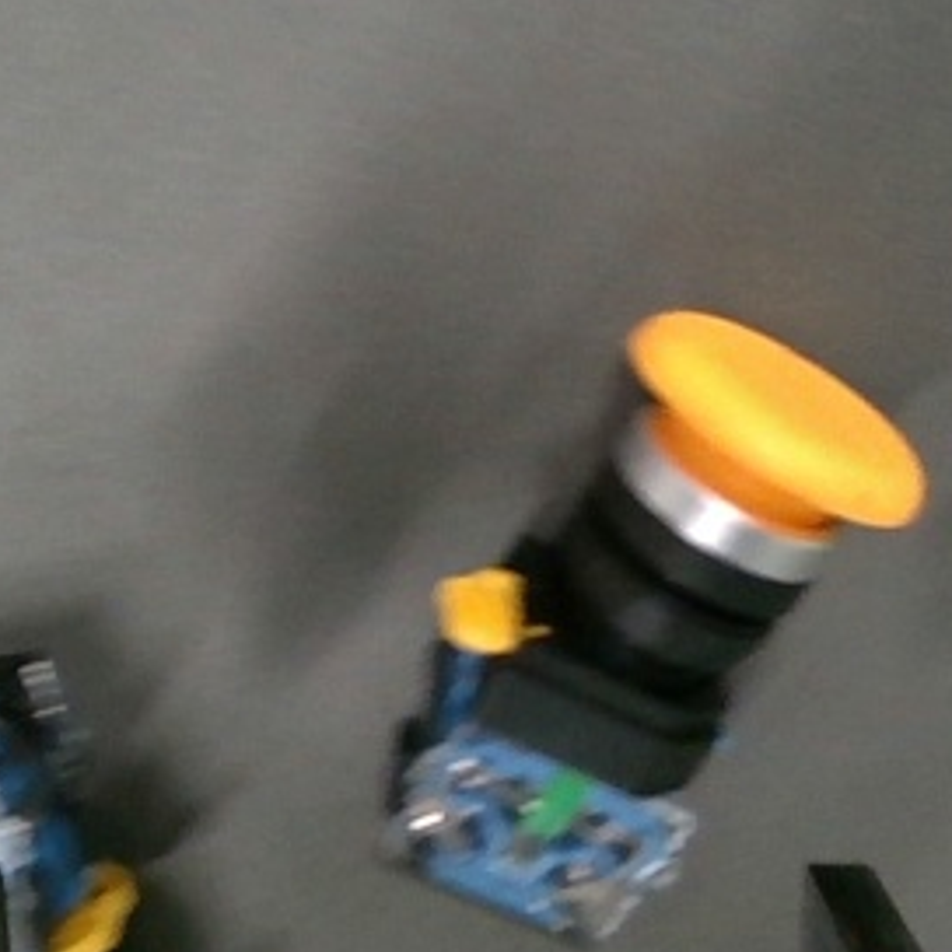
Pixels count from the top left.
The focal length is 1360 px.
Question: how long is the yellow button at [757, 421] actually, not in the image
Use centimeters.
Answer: 3.8 cm

